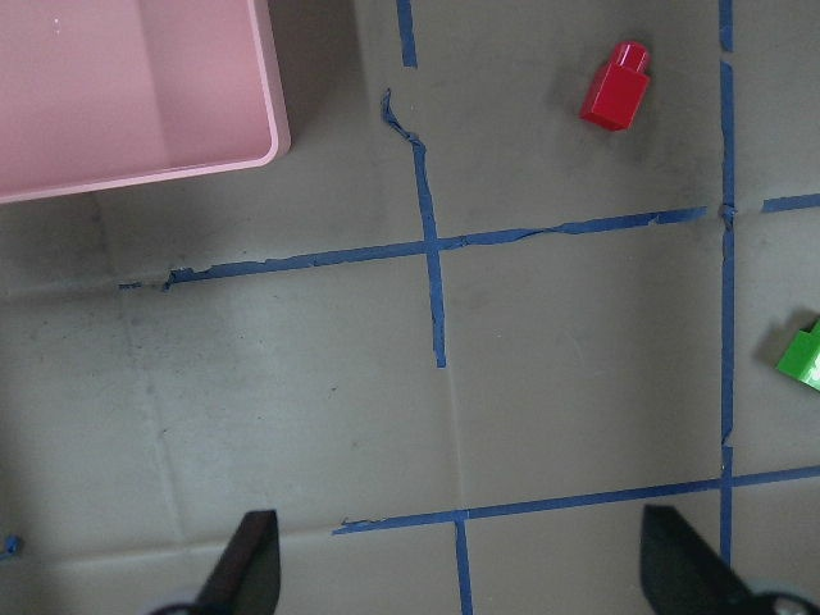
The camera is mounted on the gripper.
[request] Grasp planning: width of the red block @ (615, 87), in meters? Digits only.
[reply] 0.038
